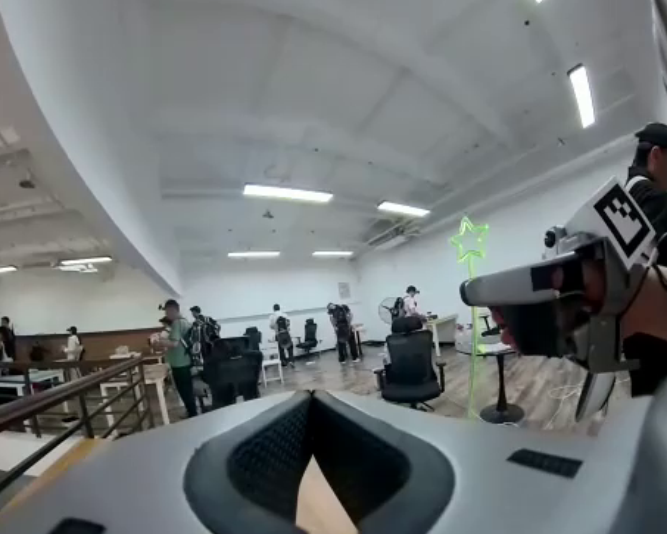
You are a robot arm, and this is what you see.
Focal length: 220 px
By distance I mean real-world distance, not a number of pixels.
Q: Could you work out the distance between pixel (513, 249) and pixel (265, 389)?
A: 5.41 meters.
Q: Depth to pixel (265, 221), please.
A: 4.56 meters.
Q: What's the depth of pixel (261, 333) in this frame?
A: 5.31 meters.
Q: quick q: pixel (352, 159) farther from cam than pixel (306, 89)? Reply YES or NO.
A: YES.
